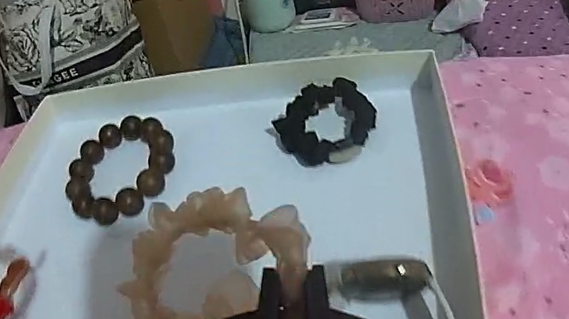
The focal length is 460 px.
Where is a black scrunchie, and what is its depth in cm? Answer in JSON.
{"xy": [303, 143], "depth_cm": 29.4}
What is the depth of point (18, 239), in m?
0.300
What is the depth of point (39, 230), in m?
0.303
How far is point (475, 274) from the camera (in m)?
0.191
